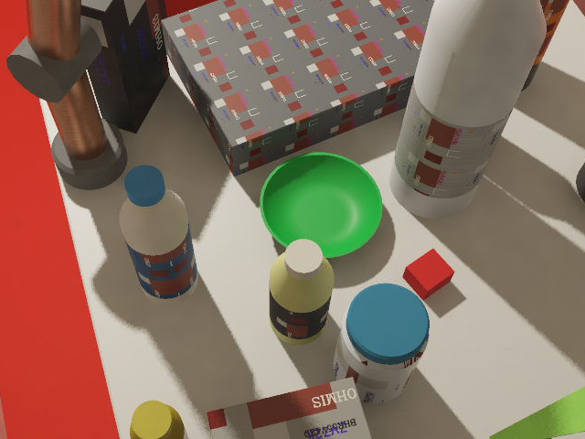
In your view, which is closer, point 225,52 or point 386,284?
point 386,284

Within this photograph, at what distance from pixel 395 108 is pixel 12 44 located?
5.180 ft

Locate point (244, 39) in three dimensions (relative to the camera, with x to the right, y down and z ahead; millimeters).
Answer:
(-51, -192, 811)

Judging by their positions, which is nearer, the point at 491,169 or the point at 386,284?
the point at 386,284

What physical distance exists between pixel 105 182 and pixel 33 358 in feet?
3.327

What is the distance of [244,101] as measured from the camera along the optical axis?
77.0cm

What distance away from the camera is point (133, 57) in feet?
2.440

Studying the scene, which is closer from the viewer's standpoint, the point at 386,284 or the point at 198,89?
the point at 386,284

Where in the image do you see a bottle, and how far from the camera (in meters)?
(300, 293), 0.617 meters

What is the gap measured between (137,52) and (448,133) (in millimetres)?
315

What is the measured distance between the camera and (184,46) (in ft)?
2.640

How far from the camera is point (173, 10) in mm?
2161

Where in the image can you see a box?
(127, 58)

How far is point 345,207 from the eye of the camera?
771 millimetres

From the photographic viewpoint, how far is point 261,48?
0.805 meters

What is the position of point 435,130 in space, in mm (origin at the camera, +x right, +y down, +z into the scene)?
(122, -76, 655)

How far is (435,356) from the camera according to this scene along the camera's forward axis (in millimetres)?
701

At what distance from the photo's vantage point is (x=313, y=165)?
0.780m

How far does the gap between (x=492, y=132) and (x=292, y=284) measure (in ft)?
0.704
